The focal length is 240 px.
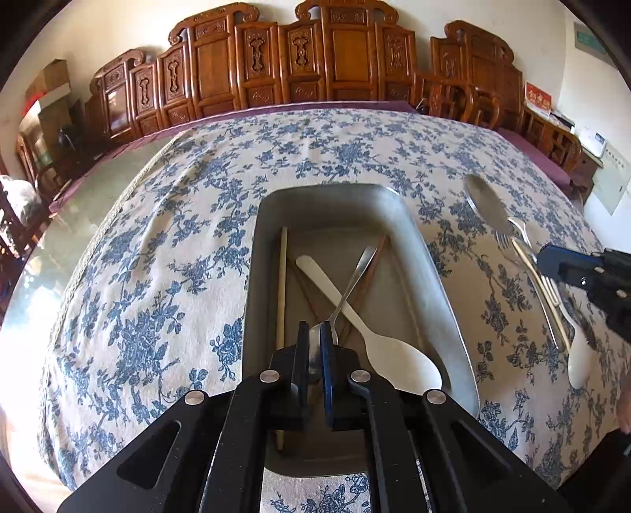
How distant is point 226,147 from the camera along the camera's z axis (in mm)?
405

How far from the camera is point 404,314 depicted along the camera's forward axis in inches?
7.21

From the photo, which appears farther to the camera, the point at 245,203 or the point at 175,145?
the point at 175,145

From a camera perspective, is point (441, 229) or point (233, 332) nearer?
point (233, 332)

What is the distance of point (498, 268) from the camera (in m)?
0.206

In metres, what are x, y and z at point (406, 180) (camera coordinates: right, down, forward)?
(0.126, -0.121, 0.303)

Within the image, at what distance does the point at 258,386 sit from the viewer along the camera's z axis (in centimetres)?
7.4

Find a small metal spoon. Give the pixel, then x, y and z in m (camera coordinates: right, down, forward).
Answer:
(357, 276), at (0.036, 0.007, 0.206)

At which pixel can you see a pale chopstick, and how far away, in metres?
[282,296], 0.190 metres

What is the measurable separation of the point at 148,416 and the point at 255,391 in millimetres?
147

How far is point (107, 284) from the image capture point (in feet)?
0.693

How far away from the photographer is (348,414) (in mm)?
66

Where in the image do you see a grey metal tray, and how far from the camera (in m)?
[415, 263], 0.174 m

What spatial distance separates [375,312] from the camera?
185 mm

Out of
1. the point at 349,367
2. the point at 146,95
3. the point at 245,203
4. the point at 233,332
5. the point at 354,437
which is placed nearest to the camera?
the point at 349,367

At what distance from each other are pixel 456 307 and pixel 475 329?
0.087 feet

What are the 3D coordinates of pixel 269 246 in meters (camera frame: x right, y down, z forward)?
(-0.040, -0.020, 0.208)

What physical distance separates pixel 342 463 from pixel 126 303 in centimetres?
24.5

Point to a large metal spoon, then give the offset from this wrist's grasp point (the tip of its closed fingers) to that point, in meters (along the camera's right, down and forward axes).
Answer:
(485, 205), offset (0.117, -0.078, 0.002)

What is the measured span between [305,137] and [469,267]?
359mm

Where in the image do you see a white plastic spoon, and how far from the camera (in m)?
(371, 336), 0.160 m

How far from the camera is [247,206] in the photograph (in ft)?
0.912
